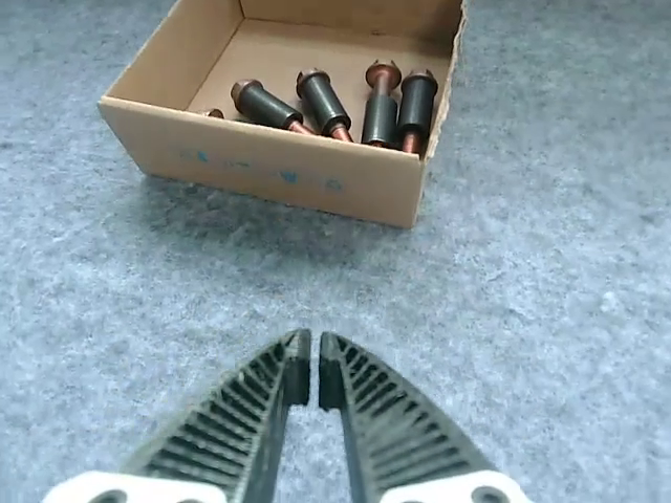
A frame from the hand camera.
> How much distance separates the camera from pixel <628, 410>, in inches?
I'd say 7.3 inches.
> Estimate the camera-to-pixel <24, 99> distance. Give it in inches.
Close to 11.9 inches.
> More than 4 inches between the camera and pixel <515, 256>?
Yes
